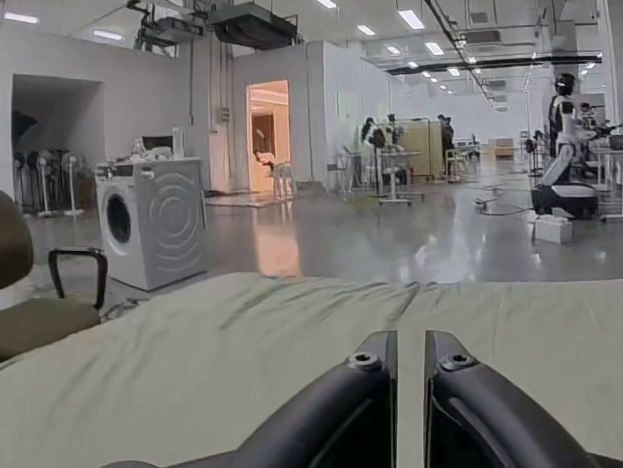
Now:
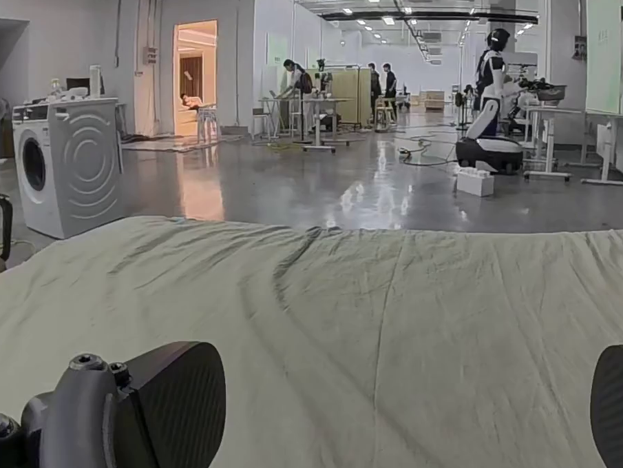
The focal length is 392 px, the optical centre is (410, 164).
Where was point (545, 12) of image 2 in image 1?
[607, 51]
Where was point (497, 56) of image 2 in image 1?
[566, 100]
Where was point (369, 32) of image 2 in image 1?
[435, 84]
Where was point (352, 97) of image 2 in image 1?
[424, 150]
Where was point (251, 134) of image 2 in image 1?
[326, 189]
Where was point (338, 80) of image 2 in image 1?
[409, 133]
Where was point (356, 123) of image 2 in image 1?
[428, 175]
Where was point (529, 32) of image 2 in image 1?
[592, 72]
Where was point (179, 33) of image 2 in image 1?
[250, 93]
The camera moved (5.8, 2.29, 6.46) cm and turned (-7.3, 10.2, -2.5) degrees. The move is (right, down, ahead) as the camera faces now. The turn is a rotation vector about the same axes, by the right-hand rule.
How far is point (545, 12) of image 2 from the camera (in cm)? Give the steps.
Match in image 1: (607, 51)
Lens distortion: too large to triangulate
Estimated depth ≈ 559.4 cm
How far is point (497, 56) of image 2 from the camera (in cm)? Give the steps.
Match in image 1: (566, 100)
Lens distortion: too large to triangulate
Estimated depth ≈ 390.9 cm
